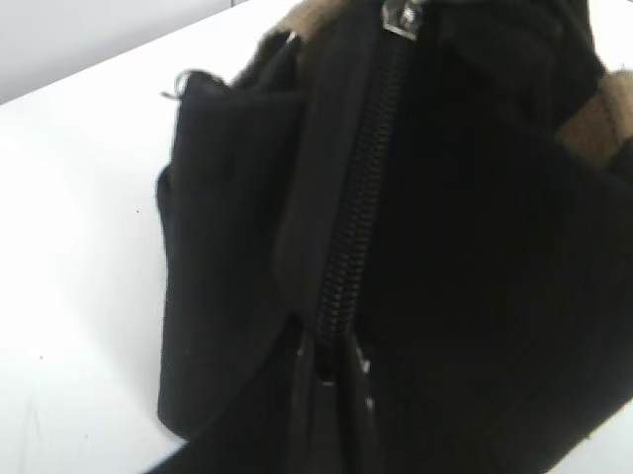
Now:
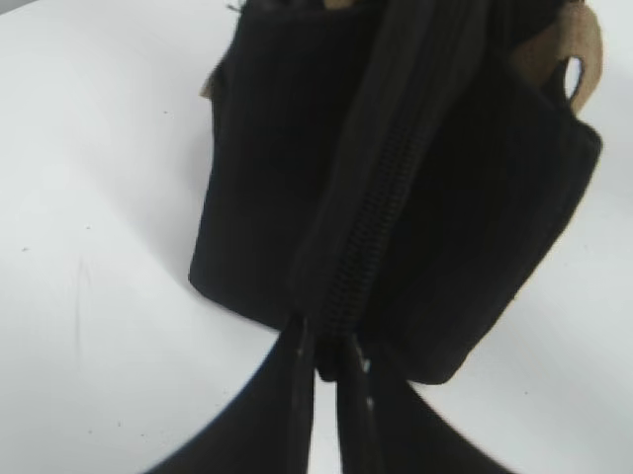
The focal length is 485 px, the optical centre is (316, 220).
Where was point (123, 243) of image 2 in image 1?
[84, 373]
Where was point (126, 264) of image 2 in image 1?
[86, 400]
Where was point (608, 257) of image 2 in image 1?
out of view
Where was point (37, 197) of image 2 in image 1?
out of view
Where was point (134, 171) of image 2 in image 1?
[101, 282]
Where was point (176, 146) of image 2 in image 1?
[151, 249]
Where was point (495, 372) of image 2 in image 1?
out of view
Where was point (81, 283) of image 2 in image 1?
[32, 430]
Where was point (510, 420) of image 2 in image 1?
out of view
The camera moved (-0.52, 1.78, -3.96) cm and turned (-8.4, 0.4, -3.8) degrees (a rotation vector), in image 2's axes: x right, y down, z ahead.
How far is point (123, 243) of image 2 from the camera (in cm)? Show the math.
Match in image 1: (84, 373)
Lens distortion: small
Without the rotation = (84, 373) rotated by (8.4, -0.4, 3.8) degrees = (80, 283)
Disparity in x = 80 − 123 = -43 px
Pixels from centre = 80 − 316 = -236 px
Depth = (focal length × move right − pixels from centre × move ahead) ÷ disparity = (485 × (-0.52) − (-236) × (-3.96)) ÷ (-43) = (-252.2 − 934.56) ÷ (-43) = -1186.76 ÷ (-43) = 27.6 cm
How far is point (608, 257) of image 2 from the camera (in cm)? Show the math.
Match in image 1: out of view, so can't triangulate
Depth by eye ≈ 32.1 cm
